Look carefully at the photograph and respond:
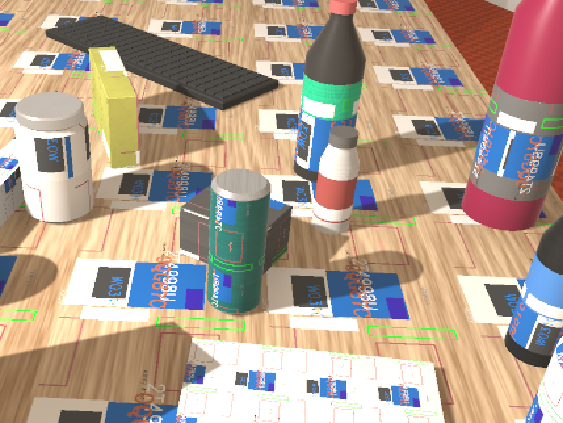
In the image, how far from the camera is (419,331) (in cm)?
69.8

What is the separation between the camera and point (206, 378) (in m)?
0.602

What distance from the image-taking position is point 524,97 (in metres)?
0.790

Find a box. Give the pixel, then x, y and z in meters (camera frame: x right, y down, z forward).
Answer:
(114, 108), at (-0.201, -0.124, 0.874)

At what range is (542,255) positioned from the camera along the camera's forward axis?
632mm

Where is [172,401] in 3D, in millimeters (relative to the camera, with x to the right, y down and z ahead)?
(-90, 158, 590)

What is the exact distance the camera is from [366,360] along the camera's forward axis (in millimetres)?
641

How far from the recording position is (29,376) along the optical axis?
59.7 cm

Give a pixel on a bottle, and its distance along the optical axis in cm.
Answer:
(336,181), 79.4 cm

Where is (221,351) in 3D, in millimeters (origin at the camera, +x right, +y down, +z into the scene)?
(-53, 123, 632)

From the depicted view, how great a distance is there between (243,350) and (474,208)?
0.372 m

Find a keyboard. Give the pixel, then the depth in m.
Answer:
(167, 62), 1.195 m

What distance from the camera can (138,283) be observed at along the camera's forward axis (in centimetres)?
72.1

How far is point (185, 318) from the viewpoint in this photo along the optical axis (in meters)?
0.681
